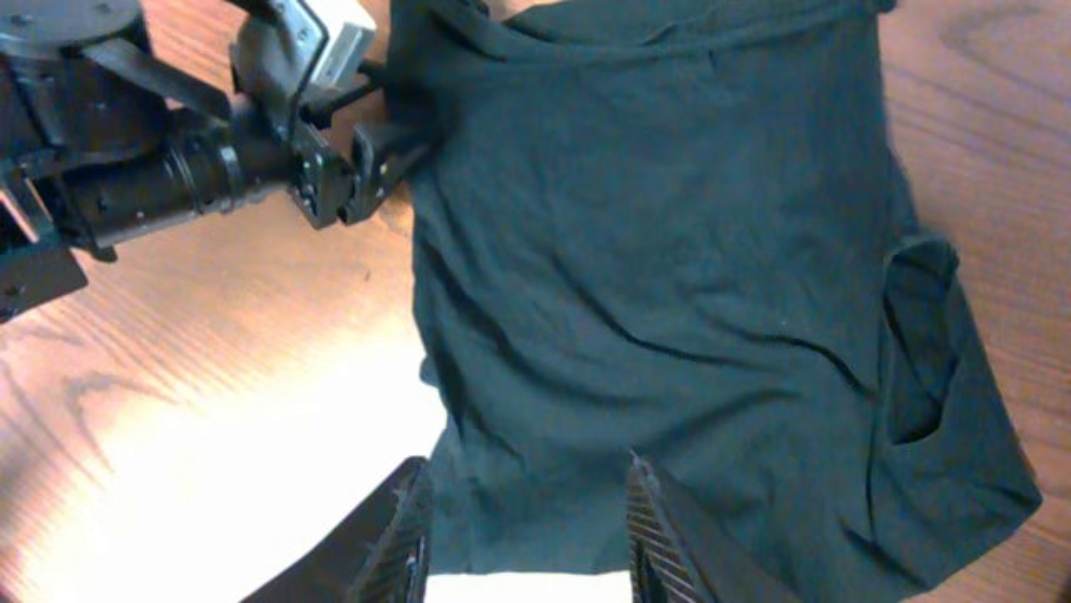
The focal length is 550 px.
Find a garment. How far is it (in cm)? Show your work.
Position in the image: (690, 307)
Endpoints: (415, 300), (964, 300)
Apparent size = 964 - 415 = 549 px
Real size ≈ 33.1 cm
Depth = focal length · real size / apparent size = 550 · 33.1 / 549 = 33.2 cm
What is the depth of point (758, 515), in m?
0.316
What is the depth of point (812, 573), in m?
0.306
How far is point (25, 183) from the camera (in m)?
0.219
